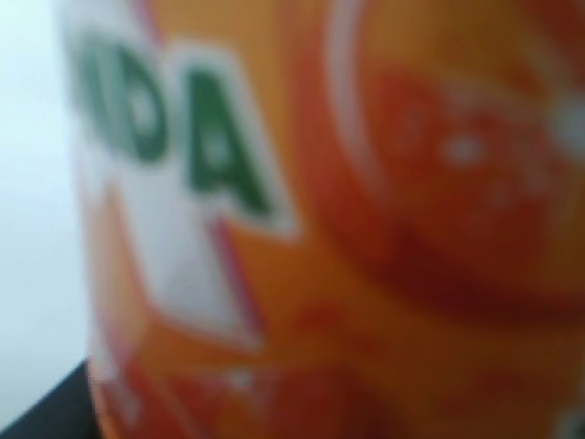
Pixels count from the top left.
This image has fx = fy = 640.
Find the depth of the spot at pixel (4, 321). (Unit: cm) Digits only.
20.6

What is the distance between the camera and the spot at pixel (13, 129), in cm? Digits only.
28.3

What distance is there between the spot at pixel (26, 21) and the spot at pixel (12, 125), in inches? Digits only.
4.1

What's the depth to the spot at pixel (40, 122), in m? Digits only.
0.289

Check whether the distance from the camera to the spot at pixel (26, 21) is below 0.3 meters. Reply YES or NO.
NO

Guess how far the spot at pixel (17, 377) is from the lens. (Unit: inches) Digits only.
7.6

